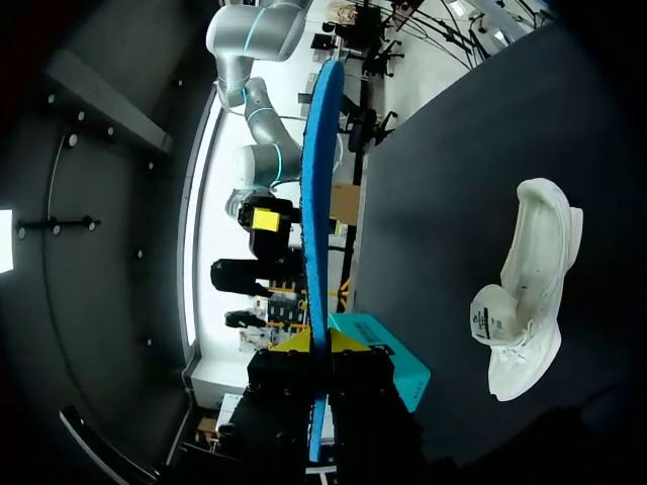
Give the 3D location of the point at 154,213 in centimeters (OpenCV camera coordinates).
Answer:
(-256.1, -52.4, 250.6)

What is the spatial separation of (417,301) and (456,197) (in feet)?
0.887

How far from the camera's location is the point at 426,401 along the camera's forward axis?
352mm

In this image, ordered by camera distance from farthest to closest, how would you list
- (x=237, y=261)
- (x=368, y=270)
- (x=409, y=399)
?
(x=237, y=261)
(x=368, y=270)
(x=409, y=399)

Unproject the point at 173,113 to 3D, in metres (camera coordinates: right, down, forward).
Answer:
(-2.434, -2.209, 2.348)

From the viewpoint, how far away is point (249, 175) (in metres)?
0.421

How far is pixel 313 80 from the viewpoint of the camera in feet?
9.509

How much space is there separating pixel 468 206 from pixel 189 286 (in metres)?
3.440

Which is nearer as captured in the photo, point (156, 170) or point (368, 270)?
point (368, 270)

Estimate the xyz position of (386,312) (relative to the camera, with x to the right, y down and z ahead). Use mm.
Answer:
(207, 206, 636)

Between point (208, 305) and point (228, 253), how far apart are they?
3.264 ft

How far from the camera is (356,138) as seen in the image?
7.166ft

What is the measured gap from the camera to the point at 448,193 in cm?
40.8

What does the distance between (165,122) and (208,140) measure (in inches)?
36.40

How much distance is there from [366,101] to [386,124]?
1358 millimetres

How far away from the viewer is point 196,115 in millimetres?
2488

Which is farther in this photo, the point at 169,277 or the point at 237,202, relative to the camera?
the point at 169,277

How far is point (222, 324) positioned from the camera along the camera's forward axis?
3.196 m

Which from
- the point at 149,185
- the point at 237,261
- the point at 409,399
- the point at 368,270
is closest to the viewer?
the point at 409,399

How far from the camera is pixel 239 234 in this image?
3104mm

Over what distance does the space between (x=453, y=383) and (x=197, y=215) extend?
11.607ft

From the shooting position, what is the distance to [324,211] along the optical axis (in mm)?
77
